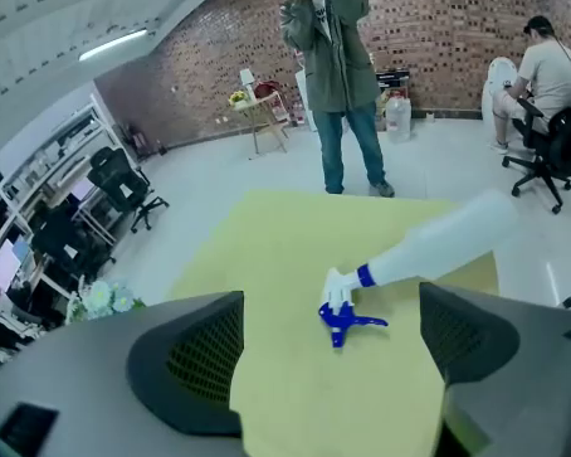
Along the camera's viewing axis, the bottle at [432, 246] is 7.1 in out.
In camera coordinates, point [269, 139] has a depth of 108.9 in.
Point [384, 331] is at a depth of 8.4 in.
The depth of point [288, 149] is 91.3 in.
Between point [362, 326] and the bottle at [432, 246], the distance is 5.4 in.
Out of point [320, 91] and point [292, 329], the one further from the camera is point [320, 91].
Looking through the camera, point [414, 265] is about 7.8 in away.
